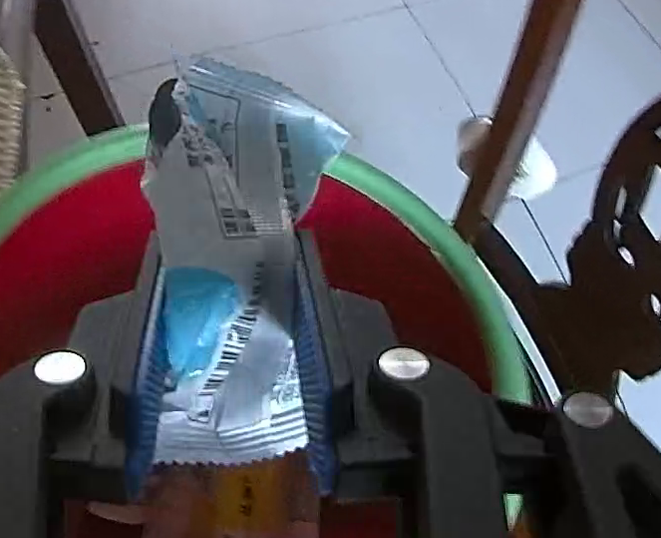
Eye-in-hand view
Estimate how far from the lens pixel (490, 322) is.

about 23.5 cm

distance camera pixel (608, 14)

about 137.8 cm

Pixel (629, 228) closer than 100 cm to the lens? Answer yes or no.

yes

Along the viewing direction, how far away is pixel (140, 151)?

about 25.8 cm

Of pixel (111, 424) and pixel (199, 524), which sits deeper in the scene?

pixel (199, 524)

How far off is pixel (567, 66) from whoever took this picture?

about 130.7 cm

